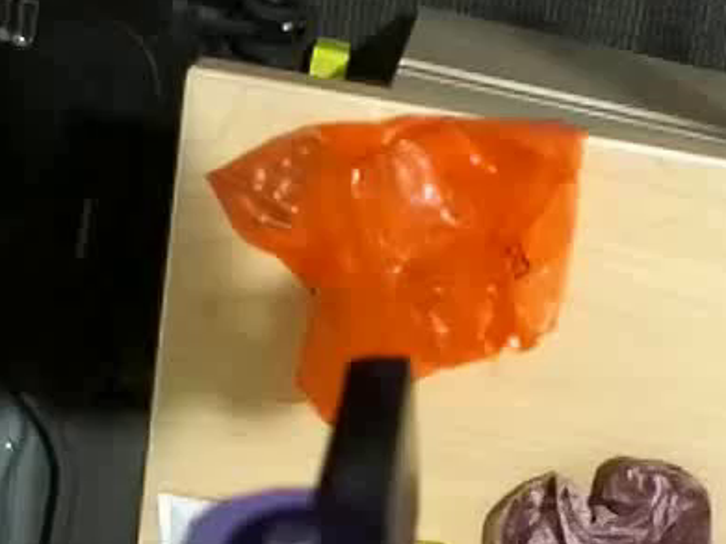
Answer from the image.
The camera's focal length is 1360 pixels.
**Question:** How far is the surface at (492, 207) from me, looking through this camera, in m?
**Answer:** The depth is 0.523 m.

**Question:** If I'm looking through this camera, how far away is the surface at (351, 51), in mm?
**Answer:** I'd say 1279 mm.

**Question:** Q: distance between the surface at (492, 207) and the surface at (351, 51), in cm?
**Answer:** The distance is about 77.9 cm.

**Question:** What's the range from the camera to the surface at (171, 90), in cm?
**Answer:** Somewhere near 111.4 cm.

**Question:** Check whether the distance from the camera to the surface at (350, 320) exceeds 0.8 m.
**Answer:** No

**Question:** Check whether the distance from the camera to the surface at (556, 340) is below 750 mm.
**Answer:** Yes

